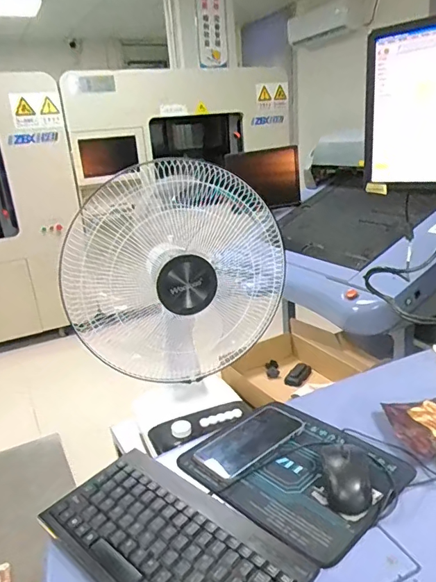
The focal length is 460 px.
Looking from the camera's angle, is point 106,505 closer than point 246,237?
Yes

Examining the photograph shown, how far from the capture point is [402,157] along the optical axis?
928 mm

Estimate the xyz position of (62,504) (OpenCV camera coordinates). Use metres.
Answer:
(-0.186, 0.255, 0.547)

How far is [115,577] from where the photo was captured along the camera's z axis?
450 millimetres

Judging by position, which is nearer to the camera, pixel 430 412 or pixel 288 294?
pixel 430 412

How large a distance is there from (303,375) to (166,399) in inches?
17.09

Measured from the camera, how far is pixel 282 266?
102.5 cm

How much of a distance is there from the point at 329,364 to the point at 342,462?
0.905 m

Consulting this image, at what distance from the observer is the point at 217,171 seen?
97.5 centimetres

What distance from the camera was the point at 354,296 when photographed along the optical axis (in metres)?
1.607

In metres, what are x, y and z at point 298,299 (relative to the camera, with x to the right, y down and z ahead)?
(0.315, 0.034, 1.793)

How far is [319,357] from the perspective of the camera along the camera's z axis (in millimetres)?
1451

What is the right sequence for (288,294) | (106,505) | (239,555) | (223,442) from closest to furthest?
(239,555)
(106,505)
(223,442)
(288,294)

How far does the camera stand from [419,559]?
1.528 feet

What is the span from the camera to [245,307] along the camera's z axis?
101.4 cm

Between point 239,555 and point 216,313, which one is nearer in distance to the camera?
point 239,555

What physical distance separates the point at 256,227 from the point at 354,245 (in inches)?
43.33

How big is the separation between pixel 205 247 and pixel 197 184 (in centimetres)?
13.7

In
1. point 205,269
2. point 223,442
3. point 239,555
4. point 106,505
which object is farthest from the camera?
point 205,269

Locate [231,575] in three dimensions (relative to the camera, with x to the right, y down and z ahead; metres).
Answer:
(0.013, 0.274, 0.437)

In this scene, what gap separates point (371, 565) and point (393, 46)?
88.0 cm

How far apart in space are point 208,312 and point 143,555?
1.941ft

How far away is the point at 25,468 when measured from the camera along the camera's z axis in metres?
1.016
